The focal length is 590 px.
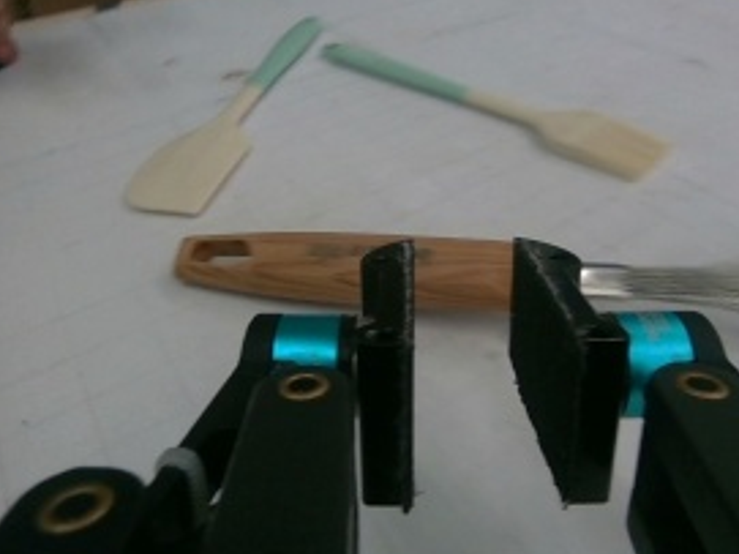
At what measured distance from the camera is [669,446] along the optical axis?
0.062 metres

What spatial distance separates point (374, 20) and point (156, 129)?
0.571 ft

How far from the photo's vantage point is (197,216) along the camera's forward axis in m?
0.235

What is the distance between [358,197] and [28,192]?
14.2 centimetres

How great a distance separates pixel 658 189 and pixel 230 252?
163mm

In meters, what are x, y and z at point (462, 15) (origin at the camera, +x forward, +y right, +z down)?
(0.389, 0.062, -0.175)

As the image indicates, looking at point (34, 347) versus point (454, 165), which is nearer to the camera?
point (34, 347)

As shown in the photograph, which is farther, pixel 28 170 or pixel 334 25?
pixel 334 25

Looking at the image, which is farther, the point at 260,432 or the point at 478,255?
the point at 478,255

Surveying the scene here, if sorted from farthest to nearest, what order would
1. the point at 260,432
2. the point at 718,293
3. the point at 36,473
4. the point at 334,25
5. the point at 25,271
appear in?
the point at 334,25 > the point at 25,271 > the point at 718,293 > the point at 36,473 > the point at 260,432

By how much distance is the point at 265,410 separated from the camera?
0.066m

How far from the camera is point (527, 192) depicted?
22.9 cm

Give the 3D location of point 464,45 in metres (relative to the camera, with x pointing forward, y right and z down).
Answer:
(0.348, 0.057, -0.138)

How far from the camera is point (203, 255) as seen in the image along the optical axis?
0.675 feet

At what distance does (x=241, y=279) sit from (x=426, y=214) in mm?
74

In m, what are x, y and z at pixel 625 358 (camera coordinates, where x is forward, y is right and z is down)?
(0.072, 0.032, 0.010)

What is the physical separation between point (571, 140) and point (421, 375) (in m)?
0.135

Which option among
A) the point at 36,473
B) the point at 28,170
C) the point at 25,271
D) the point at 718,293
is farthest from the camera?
the point at 28,170

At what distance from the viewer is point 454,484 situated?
142 mm

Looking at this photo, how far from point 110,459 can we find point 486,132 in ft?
0.653

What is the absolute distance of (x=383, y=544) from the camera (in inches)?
5.22

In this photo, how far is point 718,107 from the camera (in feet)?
0.883

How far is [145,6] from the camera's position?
0.447 metres
